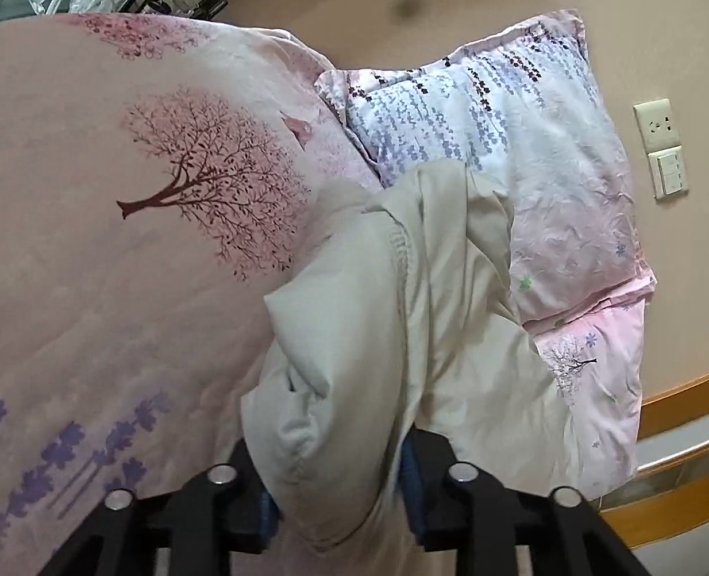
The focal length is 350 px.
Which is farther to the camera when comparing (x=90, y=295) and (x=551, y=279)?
(x=551, y=279)

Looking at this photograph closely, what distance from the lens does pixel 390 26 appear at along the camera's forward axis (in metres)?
0.439

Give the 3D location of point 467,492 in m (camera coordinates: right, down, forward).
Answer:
(0.026, 0.046, 0.068)

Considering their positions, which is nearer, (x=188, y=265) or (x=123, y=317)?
(x=123, y=317)

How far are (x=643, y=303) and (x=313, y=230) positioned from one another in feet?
1.959

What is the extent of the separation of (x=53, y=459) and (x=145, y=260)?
0.081 meters

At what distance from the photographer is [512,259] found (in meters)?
0.431

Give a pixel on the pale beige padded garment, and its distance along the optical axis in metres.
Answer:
(374, 349), 0.097 metres

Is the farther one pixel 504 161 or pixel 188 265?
pixel 504 161

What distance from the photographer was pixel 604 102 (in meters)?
0.371

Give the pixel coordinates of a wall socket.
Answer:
(661, 142)

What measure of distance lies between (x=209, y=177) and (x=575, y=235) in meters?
0.470

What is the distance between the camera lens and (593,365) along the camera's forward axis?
0.517 m

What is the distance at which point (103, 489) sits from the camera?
0.074 m

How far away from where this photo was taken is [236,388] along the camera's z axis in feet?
0.455

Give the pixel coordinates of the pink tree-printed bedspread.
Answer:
(58,245)

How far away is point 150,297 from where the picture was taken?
0.383 ft

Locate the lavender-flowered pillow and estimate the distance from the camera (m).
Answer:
(518, 119), 0.378 m

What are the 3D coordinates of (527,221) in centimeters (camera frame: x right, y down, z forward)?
(22.3, -9.1, 41.4)

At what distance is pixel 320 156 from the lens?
28.9 centimetres

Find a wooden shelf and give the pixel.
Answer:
(702, 464)
